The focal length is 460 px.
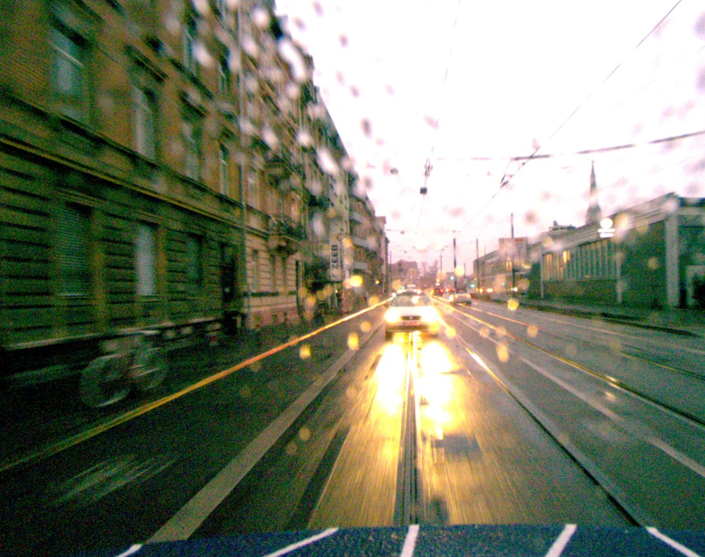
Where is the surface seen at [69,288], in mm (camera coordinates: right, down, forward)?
(-5625, 221, 10335)

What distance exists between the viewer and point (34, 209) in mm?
9214

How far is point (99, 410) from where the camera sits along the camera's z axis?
700 cm

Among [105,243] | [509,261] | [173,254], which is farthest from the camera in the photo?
[509,261]

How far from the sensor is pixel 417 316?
1487 cm

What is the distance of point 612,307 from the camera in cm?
2432

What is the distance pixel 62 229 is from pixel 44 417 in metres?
4.44

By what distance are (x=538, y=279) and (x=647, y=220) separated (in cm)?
2364

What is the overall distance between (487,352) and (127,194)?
372 inches

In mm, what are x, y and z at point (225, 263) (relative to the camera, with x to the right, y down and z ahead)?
(-4558, -516, 18154)

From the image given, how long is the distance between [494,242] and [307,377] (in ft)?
145

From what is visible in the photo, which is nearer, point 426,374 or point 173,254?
point 426,374

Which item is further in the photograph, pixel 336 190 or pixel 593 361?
pixel 336 190

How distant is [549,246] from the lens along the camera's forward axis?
43.1 meters

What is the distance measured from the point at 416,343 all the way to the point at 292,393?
7.26 metres

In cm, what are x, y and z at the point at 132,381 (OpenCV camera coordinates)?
(-330, 160, 763)

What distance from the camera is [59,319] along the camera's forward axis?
9.81 metres

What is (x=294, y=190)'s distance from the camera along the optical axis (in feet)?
85.5

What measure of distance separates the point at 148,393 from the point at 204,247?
27.7 ft

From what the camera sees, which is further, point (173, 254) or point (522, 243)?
point (522, 243)

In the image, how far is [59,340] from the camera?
965 centimetres

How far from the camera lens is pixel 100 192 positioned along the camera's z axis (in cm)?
1108

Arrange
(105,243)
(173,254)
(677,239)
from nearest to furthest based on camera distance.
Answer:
(105,243)
(173,254)
(677,239)
